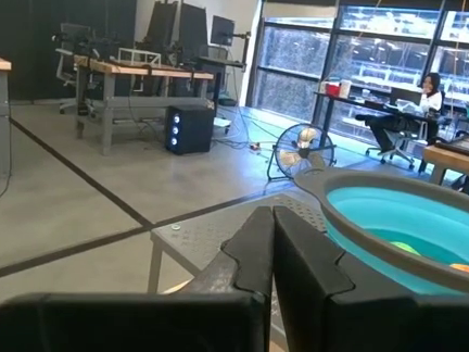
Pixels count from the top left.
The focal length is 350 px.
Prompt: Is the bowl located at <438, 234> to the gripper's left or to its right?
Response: Relative to my fingers, the bowl located at <438, 234> is on my right.

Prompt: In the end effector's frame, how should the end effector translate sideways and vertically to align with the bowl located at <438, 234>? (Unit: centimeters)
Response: The in-plane displacement from the gripper axis to the bowl located at <438, 234> amounts to 19.1 centimeters right and 14.2 centimeters down.

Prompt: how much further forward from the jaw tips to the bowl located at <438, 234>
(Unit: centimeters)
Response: Depth-wise, along the approach, the bowl located at <438, 234> lies in front of the fingers by 22.0 centimeters.

